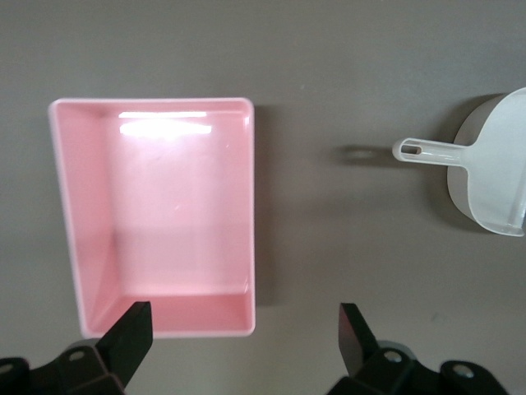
Quick one: fingertip distance to the dustpan handle at (431, 153)? Measure in mm. A rough figure will do. 381 mm
